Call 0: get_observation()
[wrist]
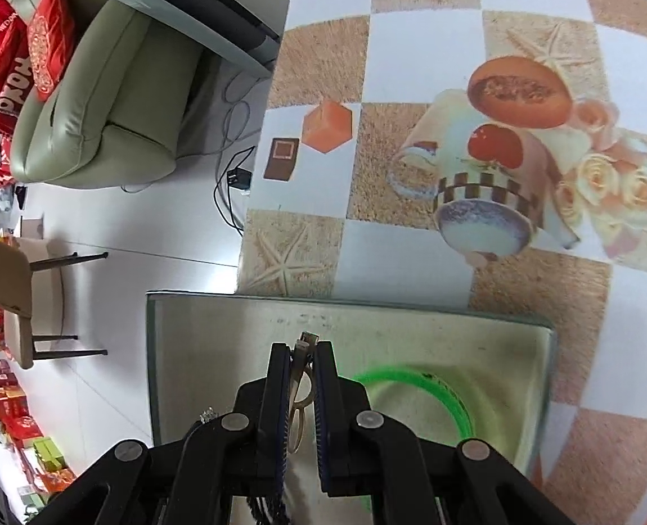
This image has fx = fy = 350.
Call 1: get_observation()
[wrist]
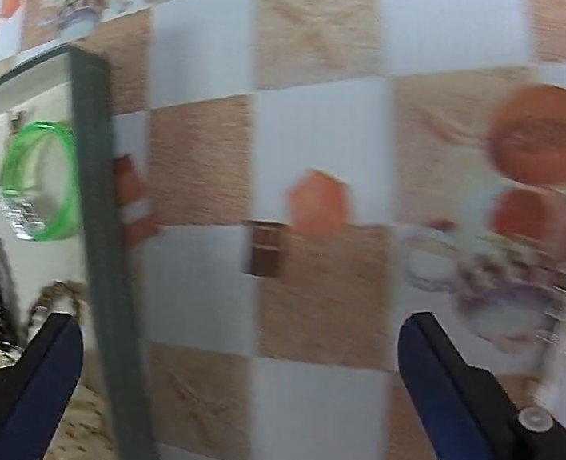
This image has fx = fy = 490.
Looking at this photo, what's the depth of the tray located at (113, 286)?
About 9.8 inches

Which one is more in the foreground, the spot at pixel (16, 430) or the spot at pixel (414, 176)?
The spot at pixel (16, 430)

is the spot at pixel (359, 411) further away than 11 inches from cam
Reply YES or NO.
NO

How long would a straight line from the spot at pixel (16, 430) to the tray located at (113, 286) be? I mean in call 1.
About 7.0 inches

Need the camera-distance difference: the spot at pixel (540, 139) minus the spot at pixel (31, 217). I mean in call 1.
About -4.5 inches

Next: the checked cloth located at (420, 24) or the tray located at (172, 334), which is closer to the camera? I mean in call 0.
The checked cloth

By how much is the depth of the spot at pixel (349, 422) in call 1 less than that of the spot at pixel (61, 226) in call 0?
56.5 inches

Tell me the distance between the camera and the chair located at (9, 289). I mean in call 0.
About 35.7 inches

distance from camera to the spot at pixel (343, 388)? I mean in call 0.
About 3.8 inches

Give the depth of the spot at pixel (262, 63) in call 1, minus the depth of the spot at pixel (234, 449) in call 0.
6.3 inches

